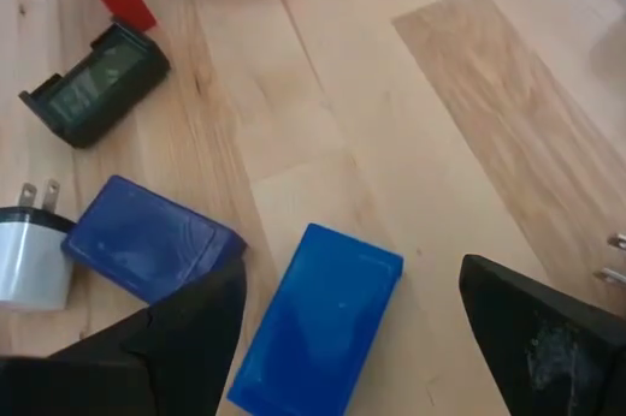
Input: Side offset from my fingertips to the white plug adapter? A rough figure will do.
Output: left: 12 centimeters
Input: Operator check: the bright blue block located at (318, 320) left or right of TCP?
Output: left
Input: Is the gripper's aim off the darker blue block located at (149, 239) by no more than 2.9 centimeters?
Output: nope
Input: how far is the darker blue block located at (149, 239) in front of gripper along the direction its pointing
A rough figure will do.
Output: 3 centimeters
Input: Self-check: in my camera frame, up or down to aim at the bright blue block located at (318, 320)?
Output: down
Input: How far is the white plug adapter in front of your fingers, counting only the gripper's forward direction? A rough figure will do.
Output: 2 centimeters
